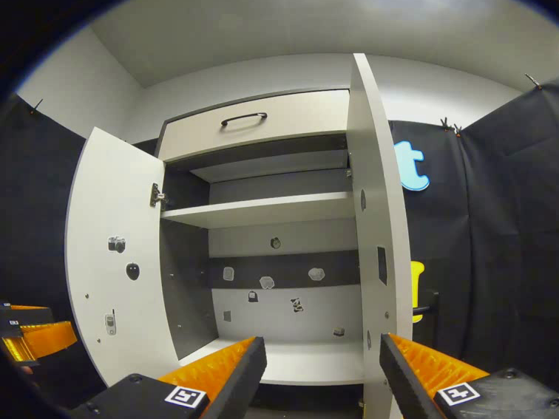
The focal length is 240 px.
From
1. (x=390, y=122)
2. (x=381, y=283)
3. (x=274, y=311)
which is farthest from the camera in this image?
(x=390, y=122)

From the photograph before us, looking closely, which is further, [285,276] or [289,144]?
[285,276]

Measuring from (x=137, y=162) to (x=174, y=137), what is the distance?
0.446ft

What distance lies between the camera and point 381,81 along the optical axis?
117.9 cm

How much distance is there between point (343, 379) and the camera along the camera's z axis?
367 mm

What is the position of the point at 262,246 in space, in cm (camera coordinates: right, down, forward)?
(-5.3, 12.7, 72.2)

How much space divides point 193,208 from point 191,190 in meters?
0.180

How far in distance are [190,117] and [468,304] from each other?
1261mm

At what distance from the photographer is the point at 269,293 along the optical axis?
0.684 metres

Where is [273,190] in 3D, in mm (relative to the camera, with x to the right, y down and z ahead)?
(-18, -68, 735)

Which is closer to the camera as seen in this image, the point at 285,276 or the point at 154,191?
the point at 154,191

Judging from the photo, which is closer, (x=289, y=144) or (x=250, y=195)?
(x=289, y=144)

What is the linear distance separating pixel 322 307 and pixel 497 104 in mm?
2021

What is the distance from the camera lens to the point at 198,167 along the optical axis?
1.997ft

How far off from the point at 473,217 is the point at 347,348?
79.6 centimetres

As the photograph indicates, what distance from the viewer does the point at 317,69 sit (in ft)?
5.105

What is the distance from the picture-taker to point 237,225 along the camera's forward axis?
2.347 ft

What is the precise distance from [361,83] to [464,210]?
2.999 feet

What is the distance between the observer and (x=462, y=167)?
85.4 cm

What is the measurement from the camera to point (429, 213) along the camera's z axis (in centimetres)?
83.1

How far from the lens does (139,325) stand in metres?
0.374

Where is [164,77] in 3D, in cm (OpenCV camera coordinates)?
(-113.9, -140.7, 170.9)

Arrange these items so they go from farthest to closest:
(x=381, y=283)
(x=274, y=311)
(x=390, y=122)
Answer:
(x=390, y=122), (x=274, y=311), (x=381, y=283)
